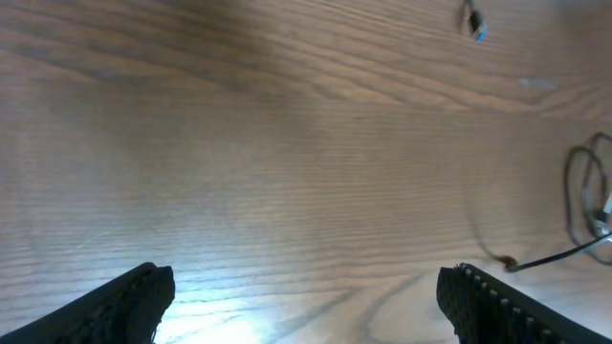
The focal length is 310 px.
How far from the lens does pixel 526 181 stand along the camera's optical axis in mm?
410

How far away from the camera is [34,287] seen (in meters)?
0.195

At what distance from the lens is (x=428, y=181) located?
13.26 inches

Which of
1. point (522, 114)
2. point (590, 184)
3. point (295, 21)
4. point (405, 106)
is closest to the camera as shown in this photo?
point (295, 21)

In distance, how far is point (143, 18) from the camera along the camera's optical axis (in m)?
0.224

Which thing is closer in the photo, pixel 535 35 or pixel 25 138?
pixel 25 138

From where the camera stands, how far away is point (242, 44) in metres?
0.255

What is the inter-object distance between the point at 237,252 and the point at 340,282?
102 millimetres

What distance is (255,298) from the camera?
0.834 ft

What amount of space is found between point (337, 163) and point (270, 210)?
0.251ft

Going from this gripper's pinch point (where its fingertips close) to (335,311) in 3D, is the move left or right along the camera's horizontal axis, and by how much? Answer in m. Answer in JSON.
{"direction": "right", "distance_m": 0.025}

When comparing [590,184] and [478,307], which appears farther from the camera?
[590,184]

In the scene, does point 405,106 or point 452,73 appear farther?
point 452,73

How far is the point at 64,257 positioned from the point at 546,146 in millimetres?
552

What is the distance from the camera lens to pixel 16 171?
193mm

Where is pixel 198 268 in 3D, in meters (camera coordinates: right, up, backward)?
(-0.084, -0.074, -0.236)

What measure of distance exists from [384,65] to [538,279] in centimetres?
35.9

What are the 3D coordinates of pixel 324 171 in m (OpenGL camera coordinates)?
(0.015, 0.001, -0.284)

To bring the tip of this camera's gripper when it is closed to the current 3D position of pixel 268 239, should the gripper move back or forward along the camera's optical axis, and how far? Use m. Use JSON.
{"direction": "forward", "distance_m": 0.165}

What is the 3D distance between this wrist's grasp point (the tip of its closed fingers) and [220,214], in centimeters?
16.4

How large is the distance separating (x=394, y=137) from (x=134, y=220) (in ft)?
0.802

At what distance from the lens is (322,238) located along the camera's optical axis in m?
0.281

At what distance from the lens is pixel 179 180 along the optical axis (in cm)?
23.2

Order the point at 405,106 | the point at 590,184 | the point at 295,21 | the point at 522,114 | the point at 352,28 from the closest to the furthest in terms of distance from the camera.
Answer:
the point at 295,21 → the point at 352,28 → the point at 405,106 → the point at 522,114 → the point at 590,184

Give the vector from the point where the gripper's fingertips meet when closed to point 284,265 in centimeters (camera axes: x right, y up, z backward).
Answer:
(-2.0, -4.5, -17.0)

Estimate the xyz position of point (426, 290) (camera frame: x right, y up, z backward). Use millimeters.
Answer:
(127, -126, -331)

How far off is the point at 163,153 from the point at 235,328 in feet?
0.485
